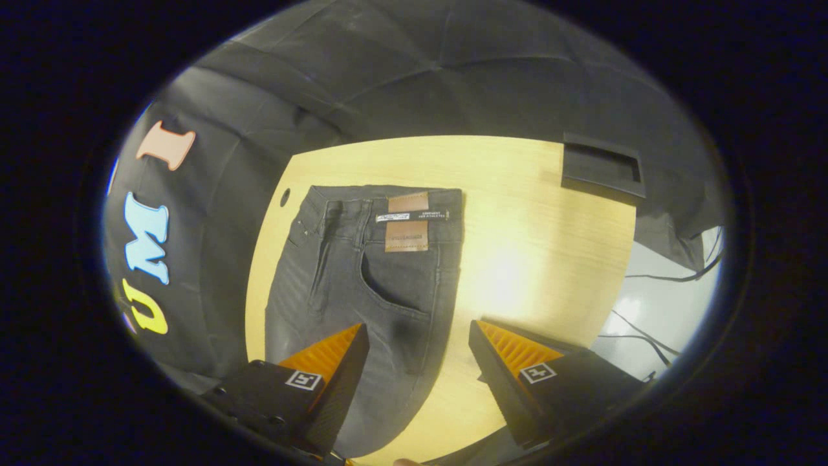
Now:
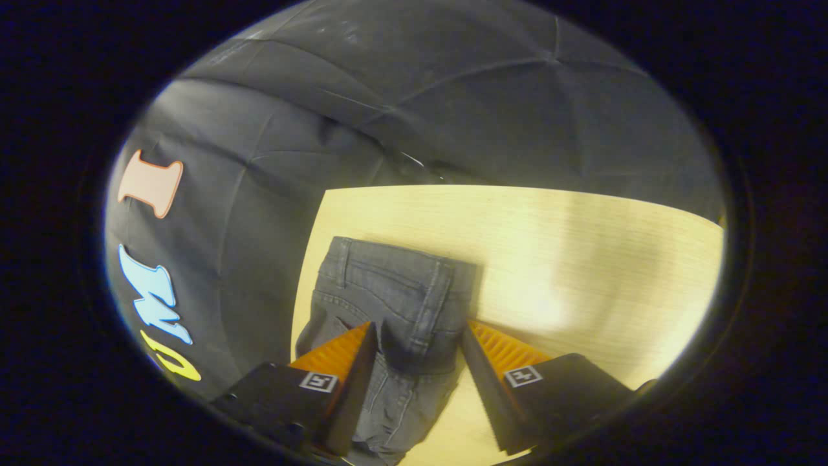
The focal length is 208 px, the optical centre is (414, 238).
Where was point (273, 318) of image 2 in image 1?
[240, 253]
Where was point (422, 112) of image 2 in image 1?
[362, 104]
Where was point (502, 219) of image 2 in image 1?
[358, 154]
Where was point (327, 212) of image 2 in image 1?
[294, 170]
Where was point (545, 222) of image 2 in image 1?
[374, 151]
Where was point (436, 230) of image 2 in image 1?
[333, 164]
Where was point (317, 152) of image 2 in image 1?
[291, 131]
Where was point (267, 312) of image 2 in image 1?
[236, 248]
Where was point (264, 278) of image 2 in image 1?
[239, 220]
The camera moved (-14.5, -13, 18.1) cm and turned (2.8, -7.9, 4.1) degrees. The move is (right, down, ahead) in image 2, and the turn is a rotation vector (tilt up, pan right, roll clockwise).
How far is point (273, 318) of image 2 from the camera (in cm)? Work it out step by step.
Match in image 1: (240, 253)
Lens distortion: too large to triangulate
Estimated depth ≈ 47.1 cm
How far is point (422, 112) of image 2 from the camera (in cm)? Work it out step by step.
Match in image 1: (362, 104)
Lens distortion: too large to triangulate
Estimated depth ≈ 39.5 cm
